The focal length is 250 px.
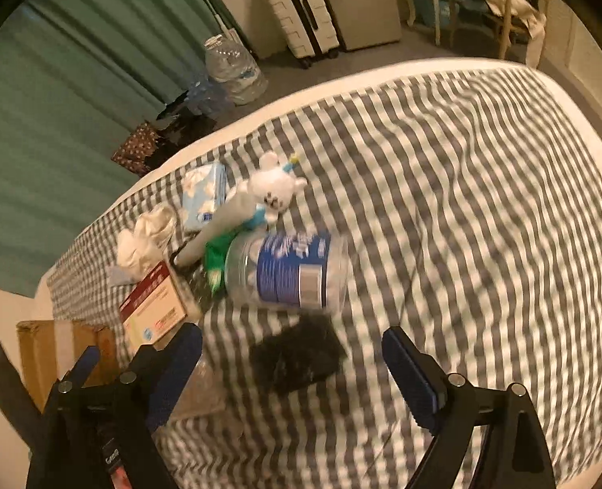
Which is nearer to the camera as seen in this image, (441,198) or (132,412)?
(132,412)

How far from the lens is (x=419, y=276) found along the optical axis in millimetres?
181

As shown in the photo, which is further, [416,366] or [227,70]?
[227,70]

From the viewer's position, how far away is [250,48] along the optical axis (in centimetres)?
127.7

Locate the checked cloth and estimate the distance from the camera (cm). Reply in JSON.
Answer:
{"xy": [455, 189], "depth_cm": 18.4}

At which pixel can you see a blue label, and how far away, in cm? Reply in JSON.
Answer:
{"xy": [289, 272], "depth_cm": 16.3}

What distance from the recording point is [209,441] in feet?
0.643

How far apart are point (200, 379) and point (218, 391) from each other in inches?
1.05

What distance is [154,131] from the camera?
1.310 meters

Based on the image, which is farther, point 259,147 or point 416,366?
point 259,147

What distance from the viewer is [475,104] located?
0.175m

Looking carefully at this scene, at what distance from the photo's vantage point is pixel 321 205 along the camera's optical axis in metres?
0.217

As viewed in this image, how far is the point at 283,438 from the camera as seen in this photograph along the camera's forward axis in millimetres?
179

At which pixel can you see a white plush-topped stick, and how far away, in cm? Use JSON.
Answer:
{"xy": [249, 205], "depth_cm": 19.9}

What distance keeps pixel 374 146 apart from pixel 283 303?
14.8cm

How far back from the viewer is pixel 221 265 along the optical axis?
0.197 meters

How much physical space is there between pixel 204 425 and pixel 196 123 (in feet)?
4.836

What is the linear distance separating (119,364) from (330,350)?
1.068ft

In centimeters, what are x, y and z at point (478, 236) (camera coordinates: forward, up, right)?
(16.9, 0.9, 14.9)

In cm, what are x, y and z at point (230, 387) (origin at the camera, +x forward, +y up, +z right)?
(20.8, -14.1, -6.9)
